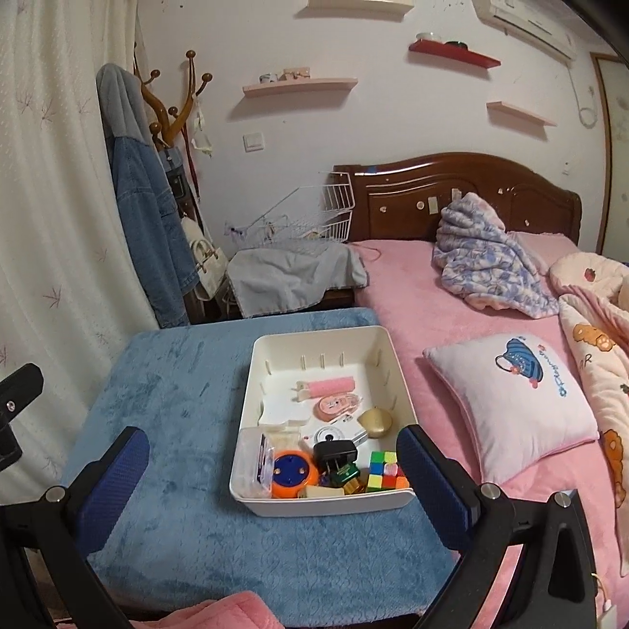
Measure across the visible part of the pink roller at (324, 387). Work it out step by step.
True span ≈ 9.8 cm
Endpoints: (300, 391), (354, 383)
Apparent span = √((354 − 300)² + (391 − 383)²) = 55 px
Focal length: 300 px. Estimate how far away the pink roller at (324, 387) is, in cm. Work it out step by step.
Depth = focal length × true span ÷ apparent span = 300 × 9.8 ÷ 55 = 53.5 cm
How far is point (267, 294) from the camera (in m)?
1.131
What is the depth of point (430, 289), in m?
0.980
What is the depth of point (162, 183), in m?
0.862
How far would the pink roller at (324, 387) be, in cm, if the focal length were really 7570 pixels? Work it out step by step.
Depth = focal length × true span ÷ apparent span = 7570 × 9.8 ÷ 55 = 1348.8 cm
